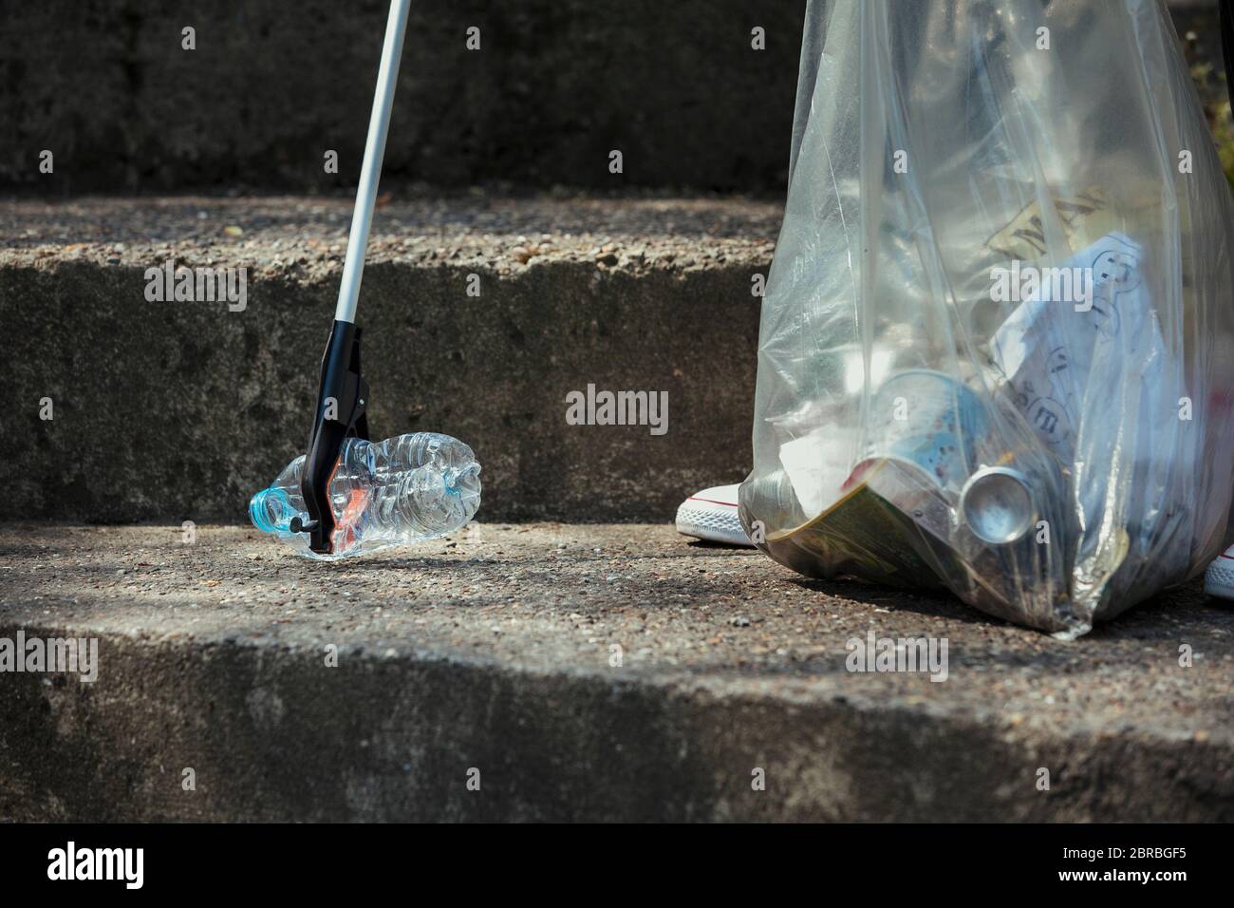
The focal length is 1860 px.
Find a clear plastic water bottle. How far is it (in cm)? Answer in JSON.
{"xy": [379, 494], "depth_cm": 154.8}
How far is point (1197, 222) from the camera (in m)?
1.342
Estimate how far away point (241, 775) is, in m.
1.265
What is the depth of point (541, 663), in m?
1.211
